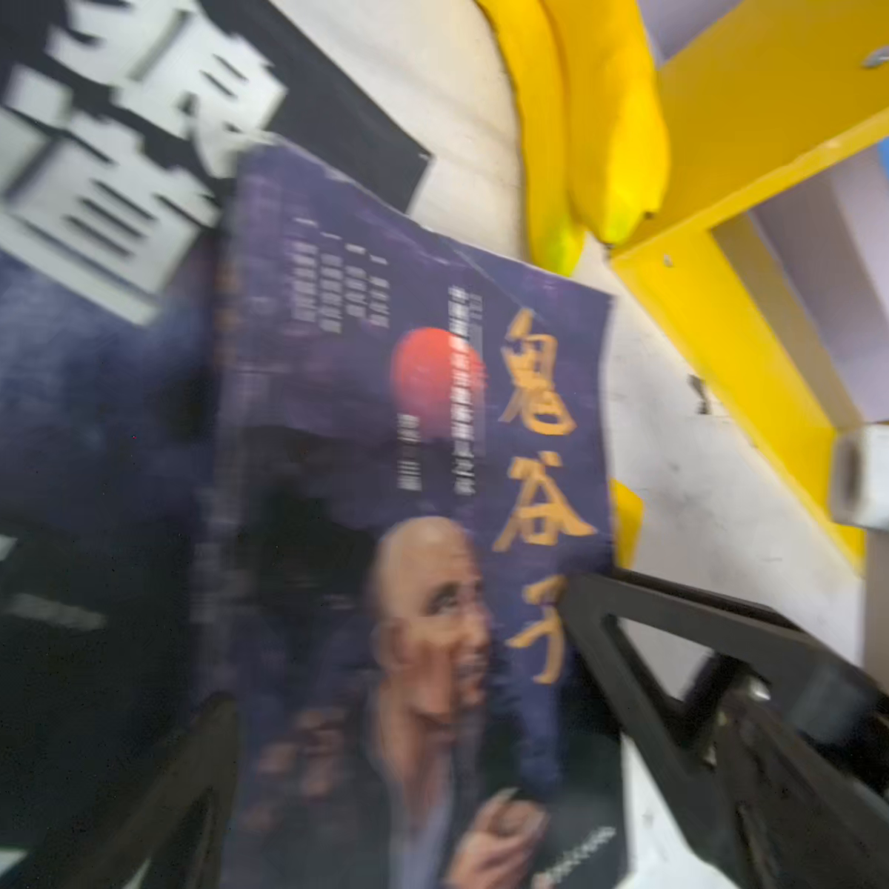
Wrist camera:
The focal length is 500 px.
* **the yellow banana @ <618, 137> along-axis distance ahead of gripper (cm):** 16.8
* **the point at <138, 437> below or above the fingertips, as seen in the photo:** above
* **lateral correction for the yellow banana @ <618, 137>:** right
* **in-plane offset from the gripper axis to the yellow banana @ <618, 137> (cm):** 5.3 to the right, 9.9 up
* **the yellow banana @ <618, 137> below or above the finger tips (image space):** above
